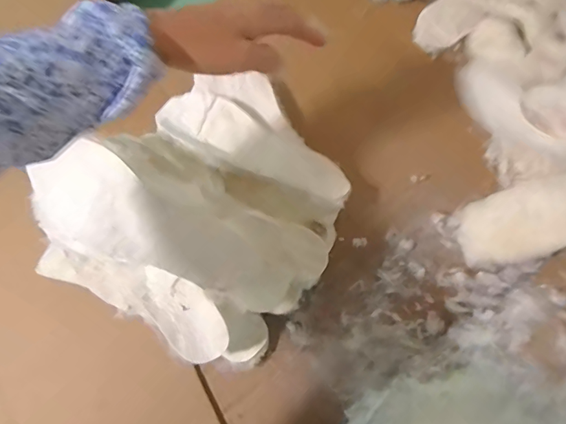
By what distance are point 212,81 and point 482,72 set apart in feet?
1.113

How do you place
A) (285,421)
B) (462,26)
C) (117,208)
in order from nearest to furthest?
(117,208) → (285,421) → (462,26)

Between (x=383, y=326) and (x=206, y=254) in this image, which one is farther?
(x=383, y=326)

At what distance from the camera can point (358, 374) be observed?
513 millimetres

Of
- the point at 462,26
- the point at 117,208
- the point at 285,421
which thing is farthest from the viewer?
the point at 462,26

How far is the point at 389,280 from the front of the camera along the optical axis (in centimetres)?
52.1

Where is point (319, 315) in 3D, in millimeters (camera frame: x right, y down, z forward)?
(47, 130, 531)

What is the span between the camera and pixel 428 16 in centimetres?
59.5

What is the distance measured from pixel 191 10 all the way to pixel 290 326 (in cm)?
36.6

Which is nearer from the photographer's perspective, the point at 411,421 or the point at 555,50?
the point at 411,421

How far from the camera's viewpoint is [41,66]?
26.7 cm

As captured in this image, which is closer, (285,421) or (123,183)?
(123,183)

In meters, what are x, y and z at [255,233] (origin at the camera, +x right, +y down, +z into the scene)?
(-0.028, 0.022, 0.456)

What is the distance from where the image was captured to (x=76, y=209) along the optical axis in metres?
0.457

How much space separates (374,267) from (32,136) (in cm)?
38.9

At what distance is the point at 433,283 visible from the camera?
1.708 feet

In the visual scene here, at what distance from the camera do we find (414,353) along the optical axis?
1.578 feet

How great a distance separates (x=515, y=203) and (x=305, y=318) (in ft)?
0.951

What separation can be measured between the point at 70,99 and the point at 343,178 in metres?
0.321

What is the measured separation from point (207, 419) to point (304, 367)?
131mm

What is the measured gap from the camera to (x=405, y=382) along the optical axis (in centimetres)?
46.2

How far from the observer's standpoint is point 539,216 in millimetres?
469

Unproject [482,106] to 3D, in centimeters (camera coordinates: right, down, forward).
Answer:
(21.9, -11.6, 45.2)
